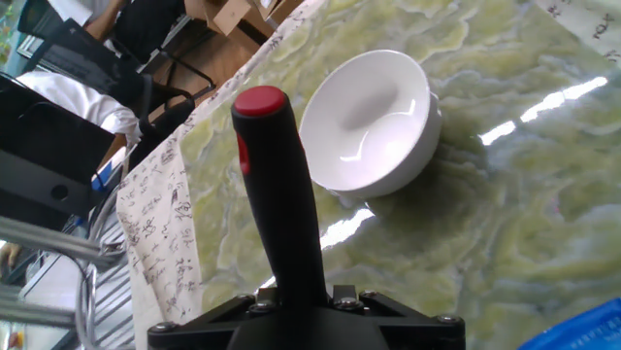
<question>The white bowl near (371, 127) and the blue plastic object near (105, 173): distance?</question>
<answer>98.9 cm</answer>
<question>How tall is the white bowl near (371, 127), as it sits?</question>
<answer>8.0 cm</answer>
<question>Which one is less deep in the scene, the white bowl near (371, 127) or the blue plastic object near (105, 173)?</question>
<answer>The white bowl</answer>
